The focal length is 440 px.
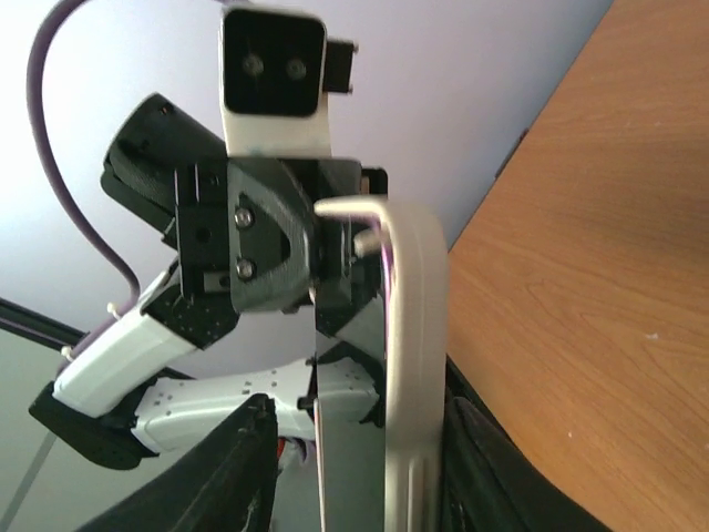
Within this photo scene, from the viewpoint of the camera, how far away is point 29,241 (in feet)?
1.964

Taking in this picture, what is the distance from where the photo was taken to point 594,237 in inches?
15.69

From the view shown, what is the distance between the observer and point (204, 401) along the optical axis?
1.367 ft

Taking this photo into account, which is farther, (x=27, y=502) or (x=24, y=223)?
(x=27, y=502)

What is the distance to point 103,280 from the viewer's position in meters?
0.631

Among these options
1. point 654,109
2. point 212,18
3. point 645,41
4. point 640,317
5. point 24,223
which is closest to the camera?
point 640,317

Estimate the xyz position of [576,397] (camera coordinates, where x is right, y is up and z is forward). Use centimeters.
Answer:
(17.3, -10.4, 33.4)

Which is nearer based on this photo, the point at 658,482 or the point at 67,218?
the point at 658,482

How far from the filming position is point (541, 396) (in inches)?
14.38

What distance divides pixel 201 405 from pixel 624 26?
0.647 m

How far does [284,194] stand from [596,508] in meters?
0.296

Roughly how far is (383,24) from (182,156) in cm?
47.7

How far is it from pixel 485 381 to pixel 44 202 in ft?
2.001

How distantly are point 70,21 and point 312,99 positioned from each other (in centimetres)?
53.0

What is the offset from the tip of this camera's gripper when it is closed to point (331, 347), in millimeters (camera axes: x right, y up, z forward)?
(-8, 9, 25)

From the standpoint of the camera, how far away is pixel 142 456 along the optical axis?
0.437 meters

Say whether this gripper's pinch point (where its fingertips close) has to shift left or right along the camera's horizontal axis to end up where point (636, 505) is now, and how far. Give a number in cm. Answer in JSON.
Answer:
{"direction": "right", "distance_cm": 17.1}

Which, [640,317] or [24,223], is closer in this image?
[640,317]

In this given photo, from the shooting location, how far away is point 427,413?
0.259ft

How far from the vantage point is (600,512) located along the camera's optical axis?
27.8 cm

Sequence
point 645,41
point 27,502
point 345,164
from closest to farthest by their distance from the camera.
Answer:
point 345,164
point 645,41
point 27,502

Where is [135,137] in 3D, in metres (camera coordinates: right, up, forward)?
(-0.121, 0.069, 0.238)

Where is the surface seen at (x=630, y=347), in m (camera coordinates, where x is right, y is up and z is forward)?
(0.203, -0.061, 0.315)

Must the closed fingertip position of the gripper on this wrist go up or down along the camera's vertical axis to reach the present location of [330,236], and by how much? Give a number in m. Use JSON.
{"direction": "up", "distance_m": 0.040}

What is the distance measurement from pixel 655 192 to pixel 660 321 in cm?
12.3

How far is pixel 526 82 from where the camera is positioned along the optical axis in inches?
25.96

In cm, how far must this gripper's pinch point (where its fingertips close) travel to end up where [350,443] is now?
2.2
